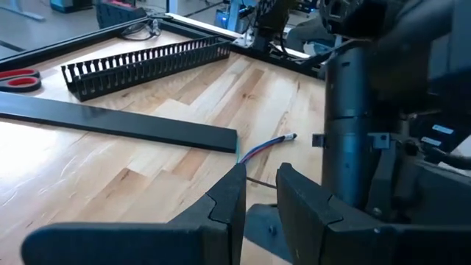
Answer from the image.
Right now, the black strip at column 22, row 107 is 0.42 metres from the gripper tips.
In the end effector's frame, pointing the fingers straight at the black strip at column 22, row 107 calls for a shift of 0.34 metres to the left and 0.03 metres down.
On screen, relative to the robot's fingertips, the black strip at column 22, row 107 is higher.
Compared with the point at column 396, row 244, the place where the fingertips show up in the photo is higher.
